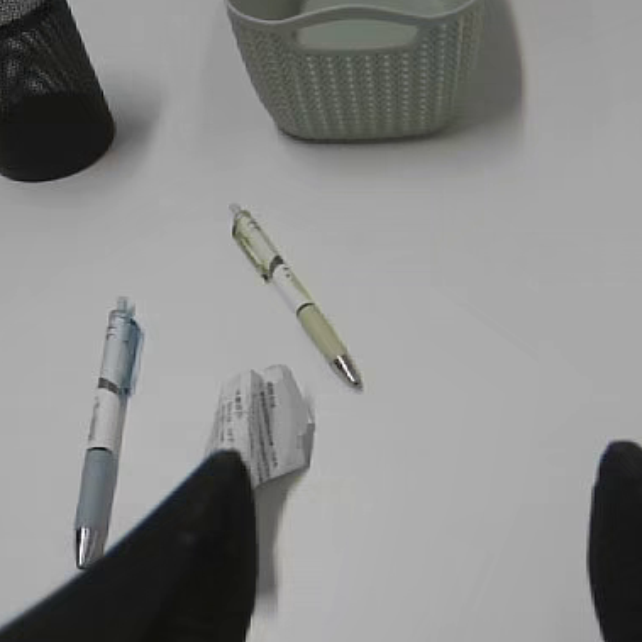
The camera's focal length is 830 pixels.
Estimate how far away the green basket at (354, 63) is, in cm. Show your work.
True size ≈ 13.3 cm
Opposite edges: (239, 51), (476, 51)
Apparent size = 476 - 239 = 237 px
Depth = focal length · true size / apparent size = 830 · 13.3 / 237 = 46.6 cm
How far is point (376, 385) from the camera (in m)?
0.404
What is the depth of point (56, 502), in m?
0.371
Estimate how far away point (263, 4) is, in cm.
53.8
